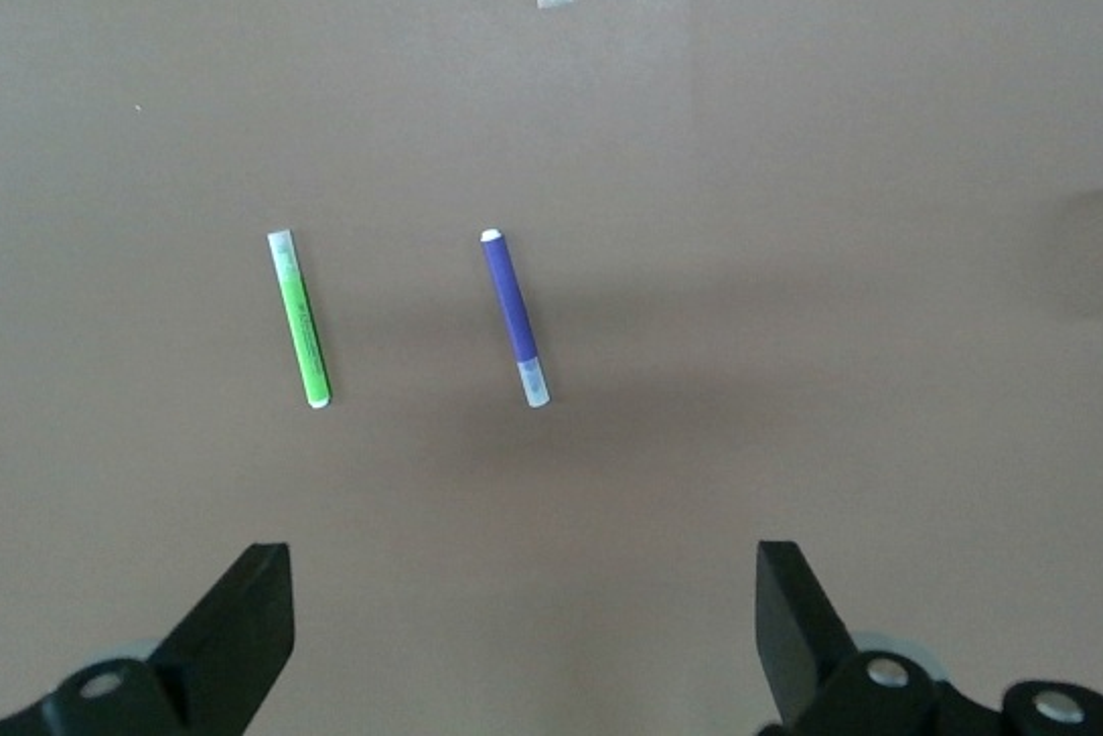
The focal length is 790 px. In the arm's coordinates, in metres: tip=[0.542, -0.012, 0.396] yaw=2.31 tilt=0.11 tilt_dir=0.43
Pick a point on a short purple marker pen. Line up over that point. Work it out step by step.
Short purple marker pen: at (495, 244)
Spot straight below the gripper: (580, 235)
Error right in the picture ≈ -0.059 m
Error up in the picture ≈ -0.004 m
Picture right, in the arm's axes = (cos(yaw), sin(yaw)) = (cos(2.31), sin(2.31)) = (-0.674, 0.739)
Picture up, in the arm's axes = (-sin(yaw), cos(yaw)) = (-0.739, -0.674)
Move = error right × picture right + error up × picture up = -0.059 × (-0.674, 0.739) + (-0.004) × (-0.739, -0.674) = (0.043, -0.041) m
New position = tip + move = (0.542, -0.012) + (0.043, -0.041) = (0.585, -0.053) m
Distance to move = √(0.043² + (-0.041)²) = 0.059 m
Already lined up (within 0.02 m)? 0.059 ≥ 0.02, so no
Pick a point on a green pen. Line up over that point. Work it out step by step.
Green pen: at (282, 248)
Spot straight below the gripper: (580, 235)
Error right in the picture ≈ -0.211 m
Error up in the picture ≈ -0.003 m
Picture right, in the arm's axes = (cos(yaw), sin(yaw)) = (cos(2.31), sin(2.31)) = (-0.674, 0.739)
Picture up, in the arm's axes = (-sin(yaw), cos(yaw)) = (-0.739, -0.674)
Move = error right × picture right + error up × picture up = -0.211 × (-0.674, 0.739) + (-0.003) × (-0.739, -0.674) = (0.144, -0.154) m
New position = tip + move = (0.542, -0.012) + (0.144, -0.154) = (0.686, -0.166) m
Distance to move = √(0.144² + (-0.154)²) = 0.211 m
Already lined up (within 0.02 m)? 0.211 ≥ 0.02, so no
